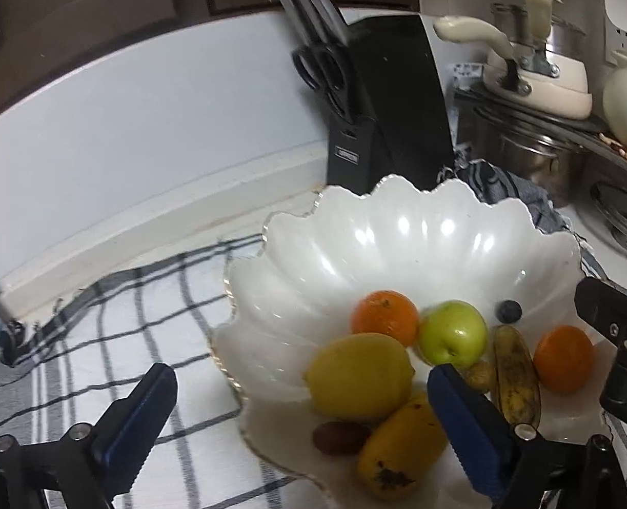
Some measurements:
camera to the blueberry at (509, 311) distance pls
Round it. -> The depth is 0.22 m.
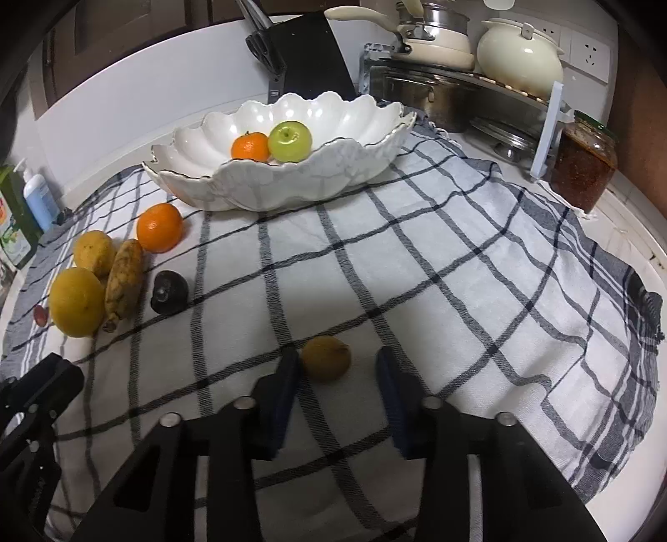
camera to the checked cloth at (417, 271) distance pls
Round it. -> The depth is 0.17 m.
